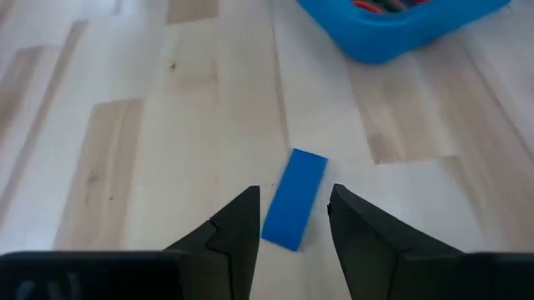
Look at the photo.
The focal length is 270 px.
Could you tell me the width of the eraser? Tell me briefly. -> Side to side, the width of the eraser is about 0.8 inches.
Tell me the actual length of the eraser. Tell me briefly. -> In the real world, the longest dimension of the eraser is about 2.0 inches.
